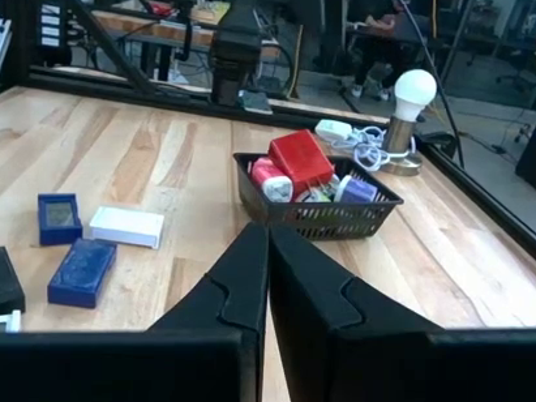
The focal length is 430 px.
the red block seen at (300, 158) horizontal side vs hand: Right.
the red block seen at (300, 158) ahead of fingertips along the gripper's pointing direction: 308 mm.
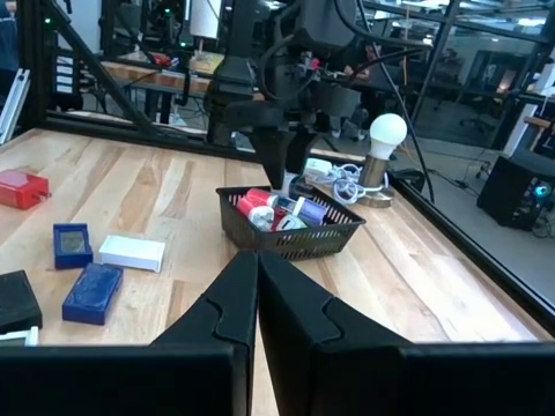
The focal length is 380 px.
the tray seen at (311, 240) horizontal side vs hand: Right.
the tray seen at (311, 240) ahead of fingertips along the gripper's pointing direction: 284 mm.
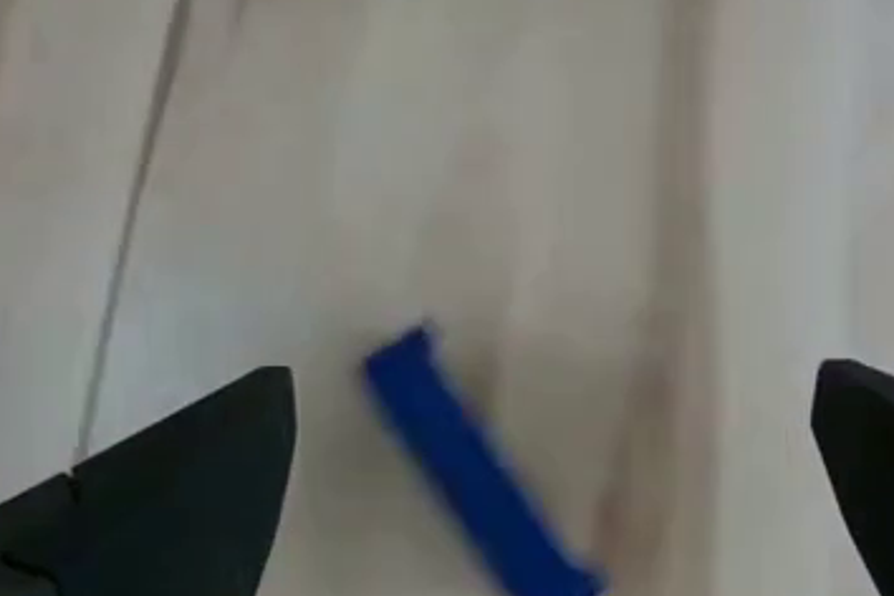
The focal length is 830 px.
the small blue block seen at (481, 483) horizontal side vs hand: Left.
the small blue block seen at (481, 483) ahead of fingertips along the gripper's pointing direction: 51 mm.
